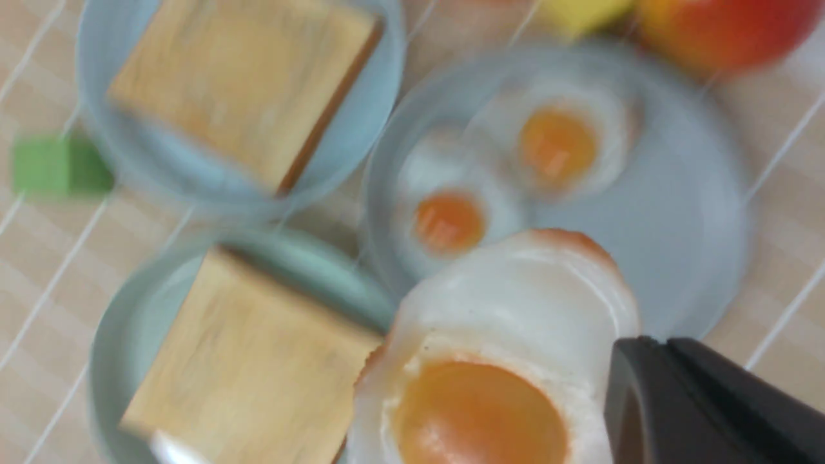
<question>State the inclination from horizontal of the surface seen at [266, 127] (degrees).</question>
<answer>1</answer>
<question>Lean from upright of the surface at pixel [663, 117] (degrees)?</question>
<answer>40</answer>
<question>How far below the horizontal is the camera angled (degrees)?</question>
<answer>80</answer>
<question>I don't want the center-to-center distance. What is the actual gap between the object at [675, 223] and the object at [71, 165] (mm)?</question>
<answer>154</answer>
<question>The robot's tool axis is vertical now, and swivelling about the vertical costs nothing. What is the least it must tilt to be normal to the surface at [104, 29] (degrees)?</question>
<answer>40</answer>
